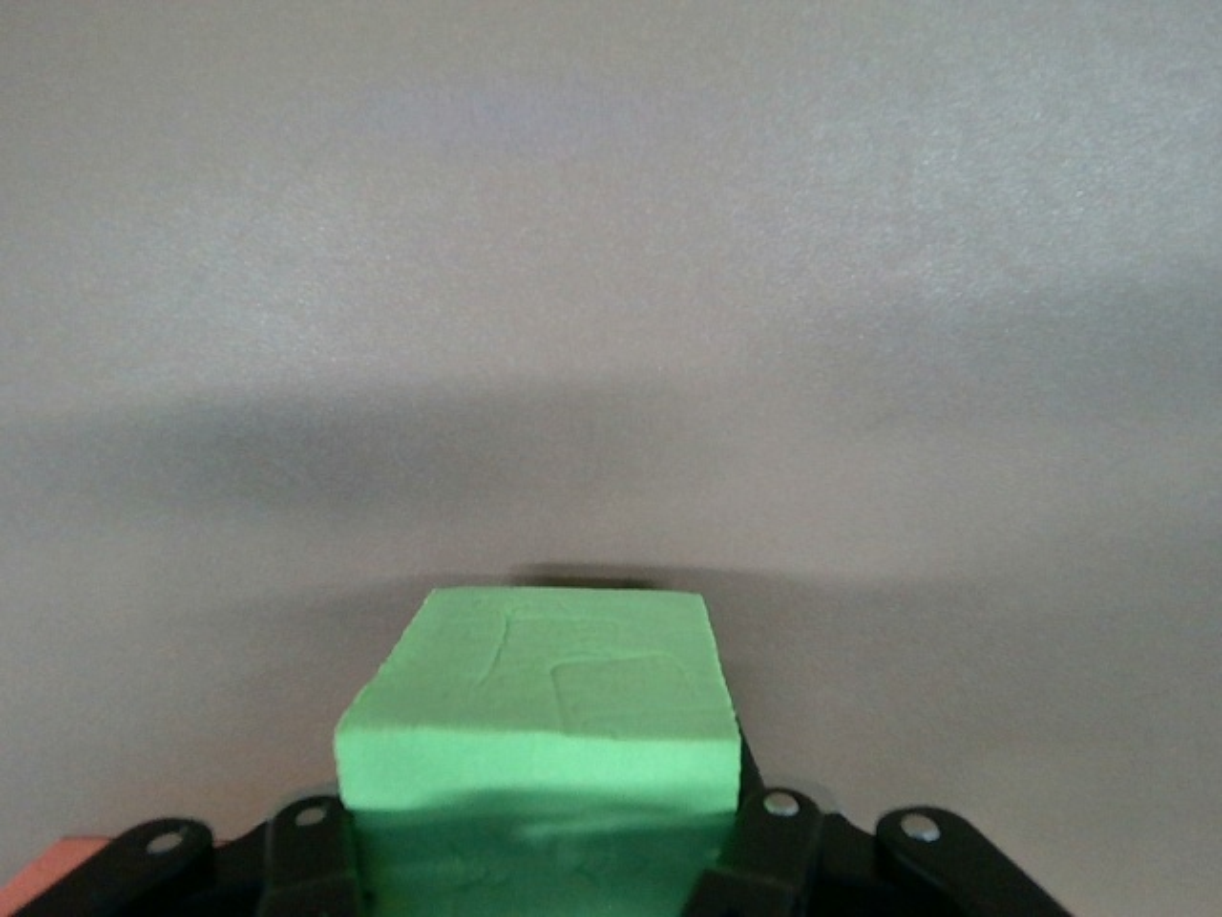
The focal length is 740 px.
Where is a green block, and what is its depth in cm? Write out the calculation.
Position in the image: (537, 755)
Edge pixels: (337, 752), (739, 752)
Span in pixels = 739 - 337 = 402 px
Real span: about 5.8 cm
Depth = focal length * real span / span in pixels = 740 * 5.8 / 402 = 10.7 cm
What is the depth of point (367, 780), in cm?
10.7
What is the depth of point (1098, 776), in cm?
18.4
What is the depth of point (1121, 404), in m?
0.167
